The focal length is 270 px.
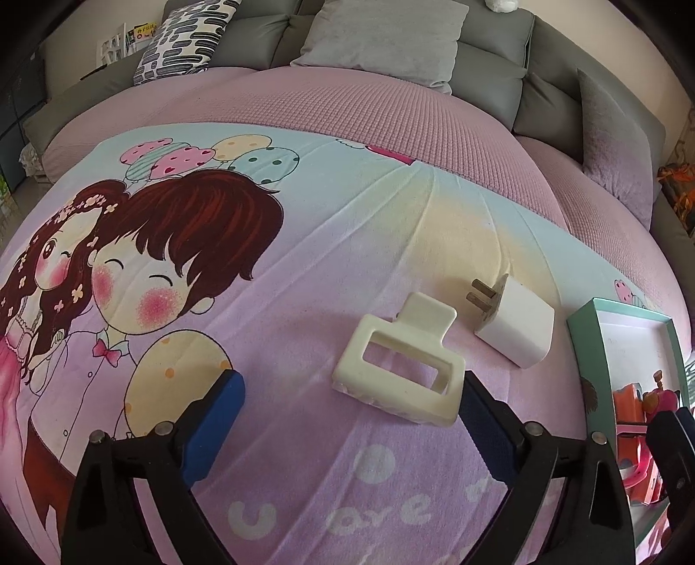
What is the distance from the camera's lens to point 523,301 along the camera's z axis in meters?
0.128

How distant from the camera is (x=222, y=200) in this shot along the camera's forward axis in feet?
0.534

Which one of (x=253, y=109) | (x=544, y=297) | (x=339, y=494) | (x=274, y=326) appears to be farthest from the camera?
(x=253, y=109)

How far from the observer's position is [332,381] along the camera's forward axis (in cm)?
10.6

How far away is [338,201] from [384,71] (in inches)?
21.84

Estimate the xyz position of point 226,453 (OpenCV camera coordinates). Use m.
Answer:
(-0.052, 0.067, 0.094)

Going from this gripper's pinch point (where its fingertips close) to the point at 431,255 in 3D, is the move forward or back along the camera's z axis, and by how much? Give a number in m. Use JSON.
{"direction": "forward", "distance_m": 0.032}

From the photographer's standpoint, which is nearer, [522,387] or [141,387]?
[141,387]

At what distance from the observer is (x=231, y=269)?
0.448 ft

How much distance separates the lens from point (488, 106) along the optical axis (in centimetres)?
53.4

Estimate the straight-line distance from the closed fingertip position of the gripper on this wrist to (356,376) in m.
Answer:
0.031

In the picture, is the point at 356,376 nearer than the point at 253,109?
Yes

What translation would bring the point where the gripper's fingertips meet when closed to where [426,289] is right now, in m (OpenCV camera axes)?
(0.046, -0.041, 0.019)

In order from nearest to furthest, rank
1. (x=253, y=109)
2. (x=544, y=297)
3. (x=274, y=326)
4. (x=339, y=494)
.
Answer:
(x=339, y=494)
(x=274, y=326)
(x=544, y=297)
(x=253, y=109)

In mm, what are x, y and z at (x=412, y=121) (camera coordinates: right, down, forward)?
(94, -251, 307)

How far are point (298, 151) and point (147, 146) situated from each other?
188mm

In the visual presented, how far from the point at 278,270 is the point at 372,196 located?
9.3cm

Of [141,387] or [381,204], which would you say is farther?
[381,204]

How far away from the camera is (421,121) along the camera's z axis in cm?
31.0

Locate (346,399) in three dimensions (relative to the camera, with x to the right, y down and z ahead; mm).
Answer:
(0, 45, 114)

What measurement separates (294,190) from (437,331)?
0.138m

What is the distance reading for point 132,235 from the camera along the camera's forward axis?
137 mm

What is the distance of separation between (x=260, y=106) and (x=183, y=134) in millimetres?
129

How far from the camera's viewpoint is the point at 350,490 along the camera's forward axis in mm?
93

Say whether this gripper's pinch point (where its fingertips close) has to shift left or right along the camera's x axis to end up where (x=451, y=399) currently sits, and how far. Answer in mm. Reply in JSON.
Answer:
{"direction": "right", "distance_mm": 41}

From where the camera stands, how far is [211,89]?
347mm

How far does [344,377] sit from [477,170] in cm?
30.3
